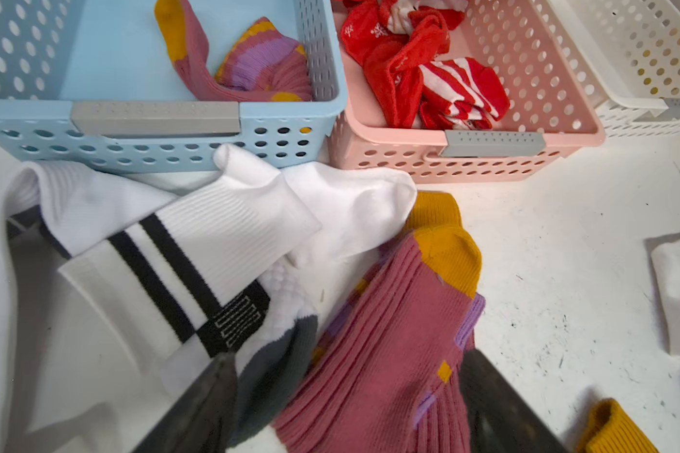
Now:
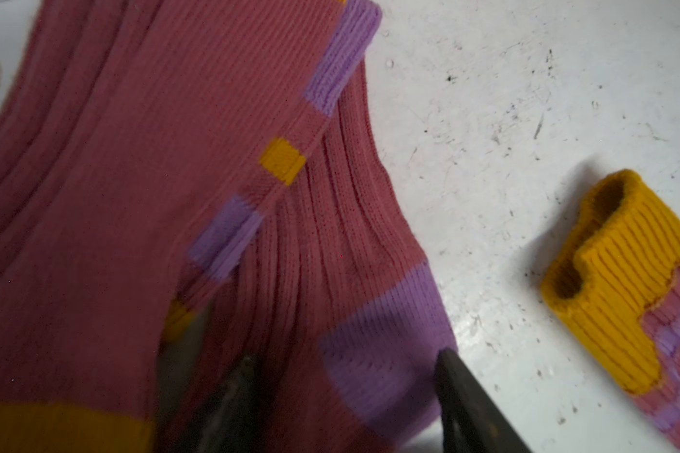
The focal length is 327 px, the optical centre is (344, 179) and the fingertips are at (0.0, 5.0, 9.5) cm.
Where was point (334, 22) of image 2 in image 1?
[467, 306]
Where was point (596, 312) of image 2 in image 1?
out of view
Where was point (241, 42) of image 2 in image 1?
[433, 313]
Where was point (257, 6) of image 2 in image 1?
[439, 297]
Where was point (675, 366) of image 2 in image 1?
out of view
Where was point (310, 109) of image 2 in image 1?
[455, 346]
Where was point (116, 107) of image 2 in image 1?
[387, 337]
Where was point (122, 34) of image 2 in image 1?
[391, 305]
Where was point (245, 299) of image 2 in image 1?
[423, 445]
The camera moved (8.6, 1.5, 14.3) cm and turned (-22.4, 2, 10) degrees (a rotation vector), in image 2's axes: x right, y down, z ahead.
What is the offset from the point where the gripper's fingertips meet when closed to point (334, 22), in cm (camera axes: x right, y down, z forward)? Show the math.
In image 1: (467, 306)
Lens distortion: small, but non-square pixels can throw off triangulation
Estimated depth ≈ 9.7 cm
Right of the camera ≈ -0.3 cm
Down from the camera ≈ -4.4 cm
Offset = (right, down, depth) − fingertips = (-0.3, -4.4, 9.7) − (0.0, 5.0, 9.5) = (-0.3, -9.4, 0.2) cm
If I closed now, would that point be between the fingertips? no
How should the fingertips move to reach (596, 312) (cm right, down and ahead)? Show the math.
In image 1: out of view, so can't triangulate
Estimated depth ≈ 10.7 cm
Right of the camera ≈ 8.3 cm
Down from the camera ≈ 4.1 cm
Offset = (right, down, depth) − fingertips = (8.3, 4.1, 10.7) − (0.0, 5.0, 9.5) = (8.3, -0.9, 1.2) cm
If I closed now, would that point be between the fingertips? no
